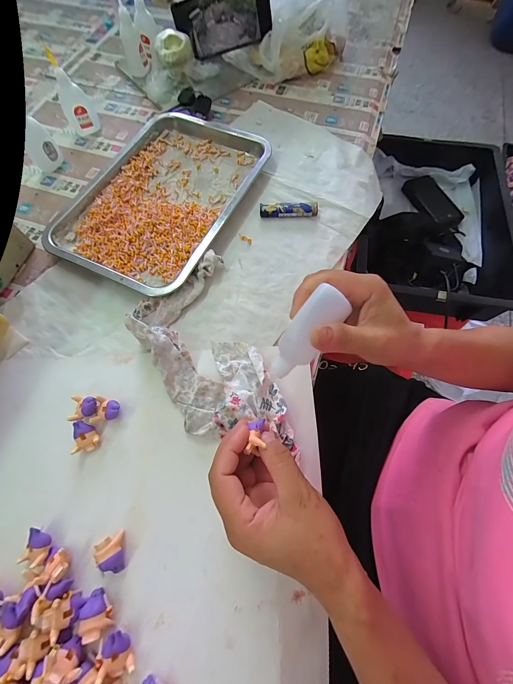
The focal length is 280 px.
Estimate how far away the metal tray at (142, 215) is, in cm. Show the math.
Edges: (210, 122), (103, 276)
Real span ≈ 27.0 cm
Span in the image = sqrt((210 - 103)^2 + (276 - 122)^2) = 188 px
Depth = focal length * real span / span in the image = 280 * 27.0 / 188 = 40.2 cm
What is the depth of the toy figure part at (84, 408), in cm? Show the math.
Edges: (68, 420), (96, 398)
Real span ≈ 3.7 cm
Span in the image = sqrt((96 - 68)^2 + (420 - 398)^2) = 36 px
Depth = focal length * real span / span in the image = 280 * 3.7 / 36 = 28.8 cm
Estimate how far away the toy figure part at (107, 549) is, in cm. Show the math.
Edges: (118, 532), (118, 573)
Real span ≈ 3.6 cm
Span in the image = 573 - 532 = 41 px
Depth = focal length * real span / span in the image = 280 * 3.6 / 41 = 24.6 cm
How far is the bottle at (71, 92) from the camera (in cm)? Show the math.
Edges: (46, 46), (88, 135)
Real span ≈ 15.2 cm
Span in the image = sqrt((88 - 46)^2 + (135 - 46)^2) = 98 px
Depth = focal length * real span / span in the image = 280 * 15.2 / 98 = 43.4 cm
